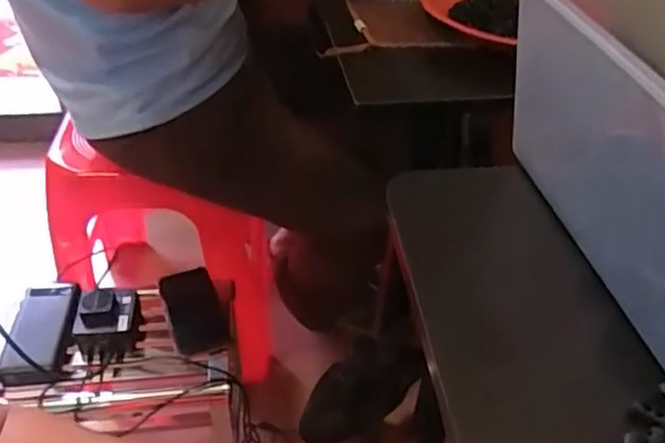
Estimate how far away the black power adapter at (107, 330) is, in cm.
84.8
